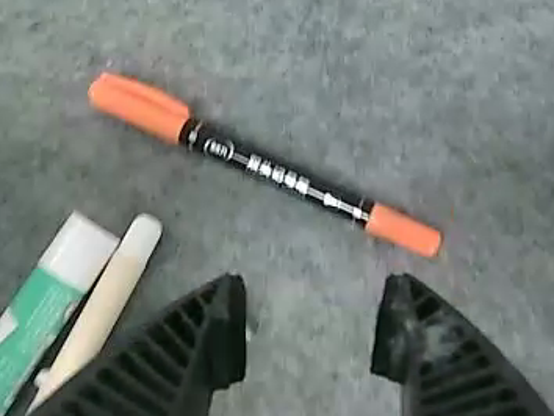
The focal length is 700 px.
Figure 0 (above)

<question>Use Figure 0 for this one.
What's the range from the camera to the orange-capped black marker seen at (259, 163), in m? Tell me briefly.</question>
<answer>0.252 metres from the camera.</answer>
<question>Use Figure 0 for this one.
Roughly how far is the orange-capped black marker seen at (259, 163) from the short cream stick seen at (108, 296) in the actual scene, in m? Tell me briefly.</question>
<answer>About 0.069 metres.</answer>
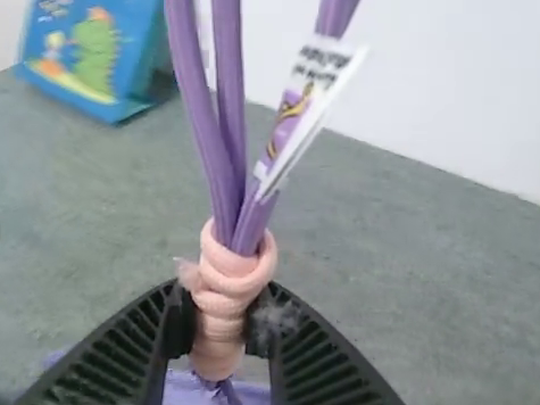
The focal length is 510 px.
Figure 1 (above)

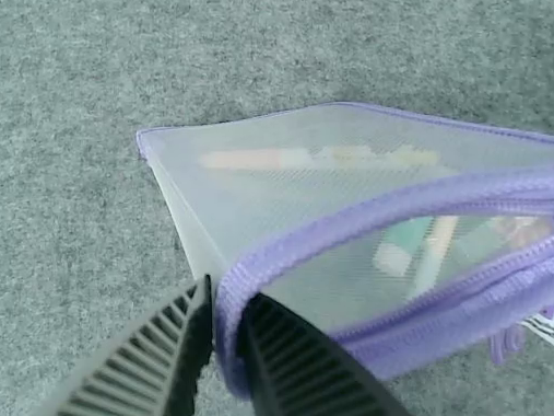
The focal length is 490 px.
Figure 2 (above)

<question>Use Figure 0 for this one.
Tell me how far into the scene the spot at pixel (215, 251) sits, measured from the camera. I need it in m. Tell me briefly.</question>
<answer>It's roughly 0.255 metres from the lens.</answer>
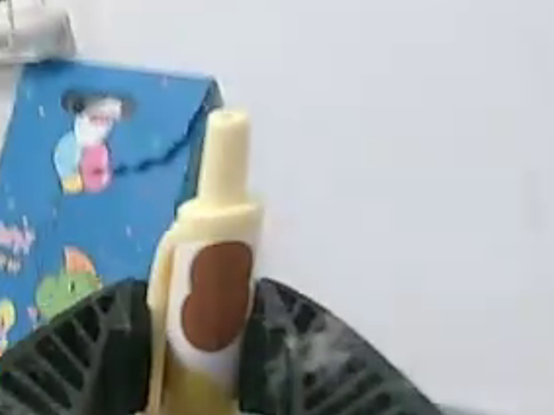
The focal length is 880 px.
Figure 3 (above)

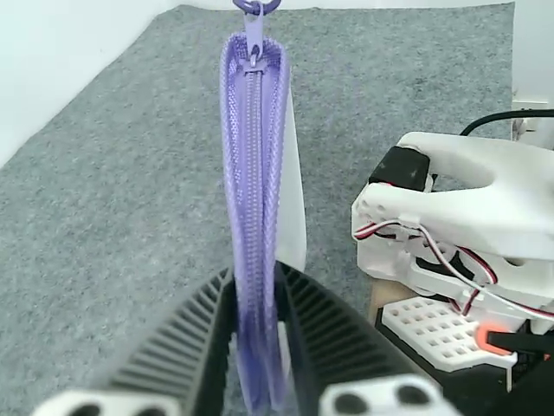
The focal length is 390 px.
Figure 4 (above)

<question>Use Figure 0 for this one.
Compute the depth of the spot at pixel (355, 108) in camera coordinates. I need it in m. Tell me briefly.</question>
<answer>Its depth is about 0.261 metres.</answer>
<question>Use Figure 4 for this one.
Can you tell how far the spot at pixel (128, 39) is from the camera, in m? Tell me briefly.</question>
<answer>I'd say 0.691 metres.</answer>
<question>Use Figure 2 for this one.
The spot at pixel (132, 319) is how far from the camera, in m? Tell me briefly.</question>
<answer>Roughly 0.278 metres from the viewpoint.</answer>
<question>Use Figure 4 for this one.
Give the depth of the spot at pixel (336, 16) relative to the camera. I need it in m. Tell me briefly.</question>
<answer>Roughly 0.622 metres from the viewpoint.</answer>
